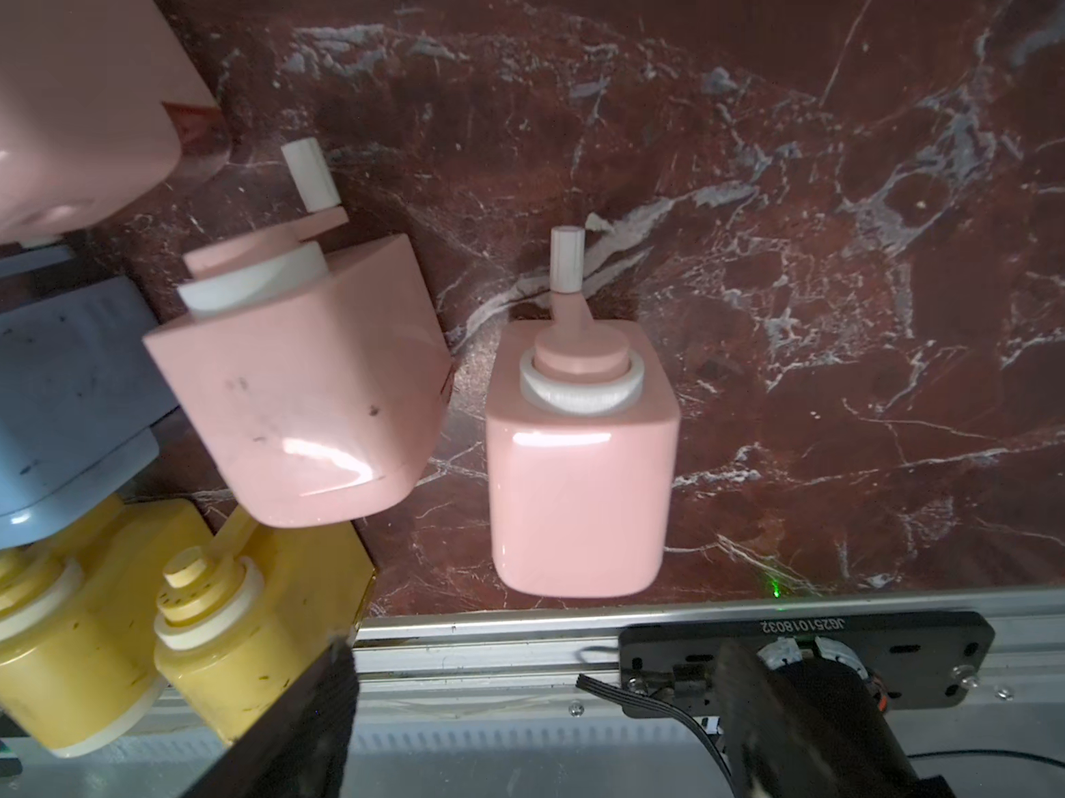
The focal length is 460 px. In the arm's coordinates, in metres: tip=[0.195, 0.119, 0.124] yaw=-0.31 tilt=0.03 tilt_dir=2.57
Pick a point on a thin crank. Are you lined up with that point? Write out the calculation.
Thin crank: pixel (567, 263)
Going straight down, the gripper lands at: (540, 525)
Offset right in the picture ≈ 0.007 m
Offset up in the picture ≈ 0.058 m
Picture right, in the arm's axes = (cos(yaw), sin(yaw)) = (cos(-0.31), sin(-0.31)) = (0.952, -0.305)
Picture up, in the arm's axes = (-sin(yaw), cos(yaw)) = (0.305, 0.952)
Move = offset right × picture right + offset up × picture up = 0.007 × (0.952, -0.305) + 0.058 × (0.305, 0.952) = (0.024, 0.053) m
New position = tip + move = (0.195, 0.119) + (0.024, 0.053) = (0.219, 0.172) m
Length of the move = √(0.024² + 0.053²) = 0.058 m
Lined up (within 0.02 m)? 0.058 ≥ 0.02, so no
